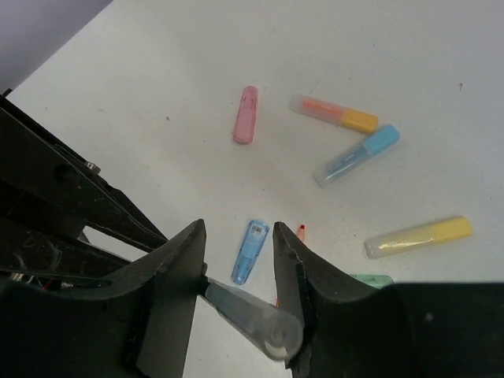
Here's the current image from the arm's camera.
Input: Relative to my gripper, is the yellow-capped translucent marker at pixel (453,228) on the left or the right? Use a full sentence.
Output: Aligning the TCP with the yellow-capped translucent marker at pixel (453,228) requires a shift to the right.
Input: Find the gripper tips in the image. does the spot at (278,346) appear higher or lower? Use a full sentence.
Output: In the image, the spot at (278,346) appears lower than the gripper tips.
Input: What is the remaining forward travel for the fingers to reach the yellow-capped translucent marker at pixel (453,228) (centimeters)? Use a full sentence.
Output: Projected onto the approach axis, the distance from the fingertips to the yellow-capped translucent marker at pixel (453,228) comes to 11.4 centimeters.
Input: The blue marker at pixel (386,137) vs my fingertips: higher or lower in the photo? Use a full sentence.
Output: In the photo, the blue marker at pixel (386,137) appears higher than the fingertips.
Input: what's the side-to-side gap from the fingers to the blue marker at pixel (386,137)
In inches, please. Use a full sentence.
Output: With respect to the gripper tips, the lateral displacement of the blue marker at pixel (386,137) is 6.9 inches right.
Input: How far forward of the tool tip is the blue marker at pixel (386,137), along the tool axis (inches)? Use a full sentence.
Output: Measured along the approach axis, the fingertips are short of the blue marker at pixel (386,137) by 8.7 inches.
